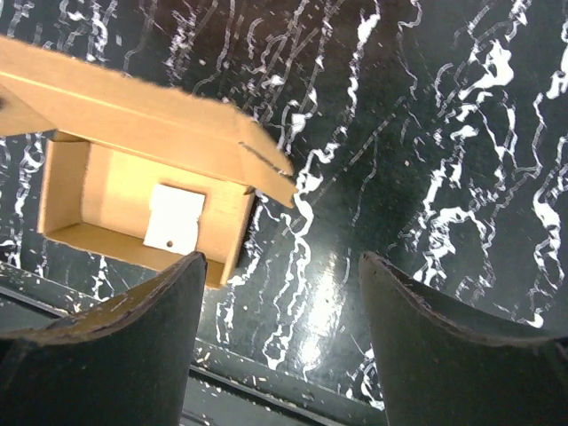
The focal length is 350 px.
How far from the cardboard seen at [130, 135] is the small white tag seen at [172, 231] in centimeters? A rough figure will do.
13 cm
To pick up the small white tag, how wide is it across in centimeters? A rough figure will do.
5 cm
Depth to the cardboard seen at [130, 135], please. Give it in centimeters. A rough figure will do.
25 cm
